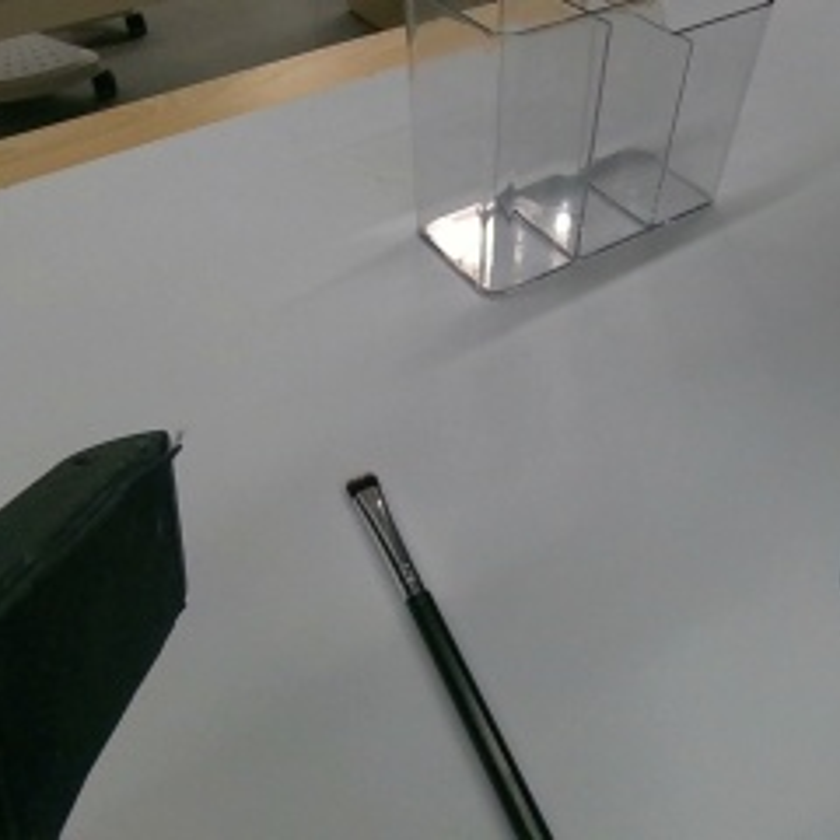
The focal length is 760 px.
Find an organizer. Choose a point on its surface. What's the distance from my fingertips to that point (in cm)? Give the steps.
Where the fingertips would meet: at (499, 469), depth ~ 11.4 cm
Organizer: at (575, 92), depth ~ 25.1 cm
Ahead = object depth - fingertip depth = 25.1 - 11.4 = 13.7 cm
Right of the fingertips ~ 3.7 cm
Down from the fingertips ~ -11.6 cm
Distance = sqrt(ahead**2 + right**2 + down**2) = sqrt(13.7**2 + 3.7**2 + (-11.6)**2) = 18.3 cm
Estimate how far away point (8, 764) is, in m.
0.064
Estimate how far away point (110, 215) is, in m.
0.346
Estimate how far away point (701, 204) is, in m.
0.337
